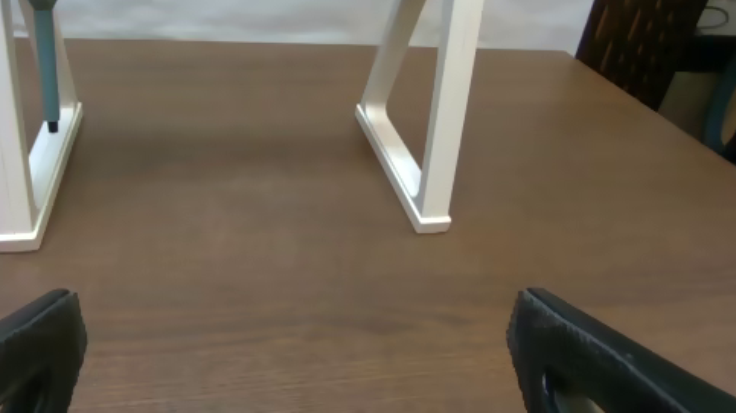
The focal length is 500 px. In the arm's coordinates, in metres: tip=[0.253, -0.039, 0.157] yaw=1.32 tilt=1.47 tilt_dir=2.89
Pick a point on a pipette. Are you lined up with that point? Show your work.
Pipette: at (41, 9)
Where the gripper would land if lowered straight down: below the picture
Offset right in the picture ~ -0.138 m
Offset up in the picture ~ 0.189 m
Picture right, in the arm's axes = (cos(yaw), sin(yaw)) = (cos(1.32), sin(1.32)) = (0.248, 0.969)
Picture up, in the arm's axes = (-sin(yaw), cos(yaw)) = (-0.969, 0.248)
Move = offset right * picture right + offset up * picture up = -0.138 * (0.248, 0.969) + 0.189 * (-0.969, 0.248) = (-0.217, -0.087) m
Goal = tip + move = (0.253, -0.039) + (-0.217, -0.087) = (0.036, -0.126) m
Length of the move = sqrt((-0.217)**2 + (-0.087)**2) = 0.234 m
Lined up (within 0.02 m)? 0.234 >= 0.02, so no
